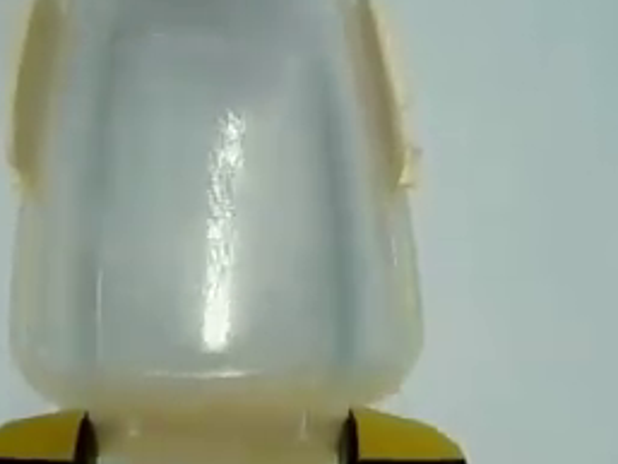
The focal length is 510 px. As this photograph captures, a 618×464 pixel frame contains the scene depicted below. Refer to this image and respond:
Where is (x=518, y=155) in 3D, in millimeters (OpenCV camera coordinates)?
(108, -36, 242)

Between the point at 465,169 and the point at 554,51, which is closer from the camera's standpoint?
the point at 465,169

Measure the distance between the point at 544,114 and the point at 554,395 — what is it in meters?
0.145

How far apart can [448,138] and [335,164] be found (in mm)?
79

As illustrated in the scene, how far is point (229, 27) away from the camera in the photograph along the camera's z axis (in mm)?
195

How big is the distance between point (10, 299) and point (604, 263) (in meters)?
0.280

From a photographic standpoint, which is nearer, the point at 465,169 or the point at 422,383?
the point at 422,383

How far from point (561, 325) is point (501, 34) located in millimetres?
163

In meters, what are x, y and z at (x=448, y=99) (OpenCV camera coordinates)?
(0.072, -0.064, 0.244)

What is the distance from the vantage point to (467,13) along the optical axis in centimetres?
26.7

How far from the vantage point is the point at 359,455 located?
9.5 cm

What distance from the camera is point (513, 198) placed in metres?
0.234

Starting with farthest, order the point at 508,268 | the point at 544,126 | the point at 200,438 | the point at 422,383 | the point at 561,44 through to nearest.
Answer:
the point at 561,44 → the point at 544,126 → the point at 508,268 → the point at 422,383 → the point at 200,438

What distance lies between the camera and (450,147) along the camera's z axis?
23.6 cm

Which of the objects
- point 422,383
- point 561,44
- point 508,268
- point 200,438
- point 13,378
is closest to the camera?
point 200,438

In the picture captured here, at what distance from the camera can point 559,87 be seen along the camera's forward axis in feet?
0.858

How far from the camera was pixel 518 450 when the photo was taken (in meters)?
0.199

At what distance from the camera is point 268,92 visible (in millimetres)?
191

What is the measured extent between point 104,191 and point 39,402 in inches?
3.53

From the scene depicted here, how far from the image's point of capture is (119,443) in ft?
0.351

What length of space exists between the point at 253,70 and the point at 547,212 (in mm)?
158

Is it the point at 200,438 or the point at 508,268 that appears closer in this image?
the point at 200,438

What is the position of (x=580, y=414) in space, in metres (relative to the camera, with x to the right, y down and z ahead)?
(0.133, 0.090, 0.208)
